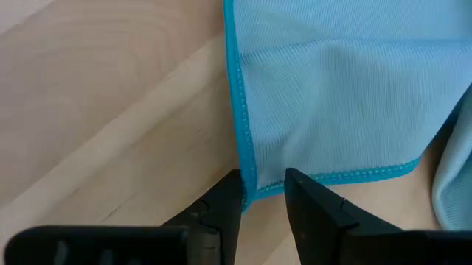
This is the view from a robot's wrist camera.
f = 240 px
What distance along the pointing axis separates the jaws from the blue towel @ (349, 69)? 0.021m in the pointing direction.
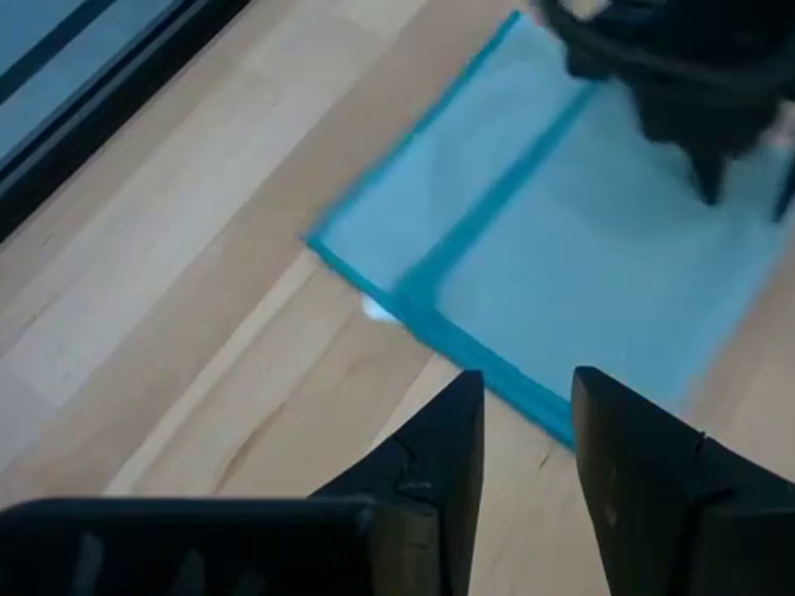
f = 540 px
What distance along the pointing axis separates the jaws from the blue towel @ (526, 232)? 0.202m in the pointing direction.
